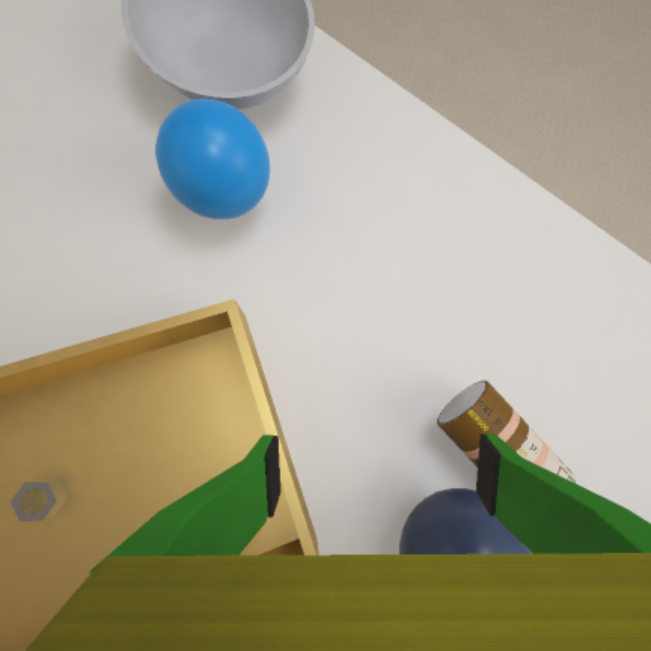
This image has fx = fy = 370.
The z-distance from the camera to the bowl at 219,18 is 0.229 m.
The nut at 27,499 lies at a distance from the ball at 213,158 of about 0.169 m.
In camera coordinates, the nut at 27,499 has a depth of 0.170 m.
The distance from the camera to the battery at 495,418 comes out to 0.163 m.
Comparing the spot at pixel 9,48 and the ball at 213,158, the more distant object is the spot at pixel 9,48.
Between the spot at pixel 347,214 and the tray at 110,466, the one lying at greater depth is the spot at pixel 347,214.
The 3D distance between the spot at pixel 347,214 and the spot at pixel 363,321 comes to 0.062 m.
